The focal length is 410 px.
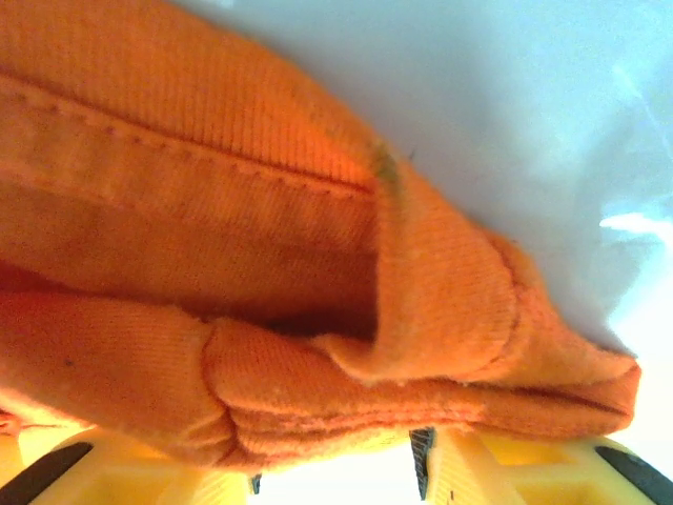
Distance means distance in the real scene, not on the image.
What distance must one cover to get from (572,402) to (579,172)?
0.127 feet

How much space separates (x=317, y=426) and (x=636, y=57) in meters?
0.053

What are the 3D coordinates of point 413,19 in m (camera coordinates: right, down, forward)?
(0.007, -0.020, 0.034)

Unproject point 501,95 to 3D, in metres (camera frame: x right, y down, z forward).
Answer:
(0.015, -0.015, 0.038)

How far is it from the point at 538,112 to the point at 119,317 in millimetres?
55

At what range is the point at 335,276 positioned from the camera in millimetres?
57

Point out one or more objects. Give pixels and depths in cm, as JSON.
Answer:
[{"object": "pale table", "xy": [526, 126], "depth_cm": 4.0}]

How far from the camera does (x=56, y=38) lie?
3.7 cm

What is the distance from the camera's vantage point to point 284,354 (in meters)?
0.053

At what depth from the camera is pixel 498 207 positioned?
0.159 feet

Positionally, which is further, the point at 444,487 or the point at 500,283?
the point at 444,487

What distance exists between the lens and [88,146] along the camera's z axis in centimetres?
4.3

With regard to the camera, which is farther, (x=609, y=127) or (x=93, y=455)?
(x=93, y=455)

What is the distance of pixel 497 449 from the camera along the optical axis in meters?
0.063

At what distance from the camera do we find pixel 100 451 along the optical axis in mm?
61

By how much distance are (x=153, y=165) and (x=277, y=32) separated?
2.0 cm

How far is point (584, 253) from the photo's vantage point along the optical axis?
52 mm
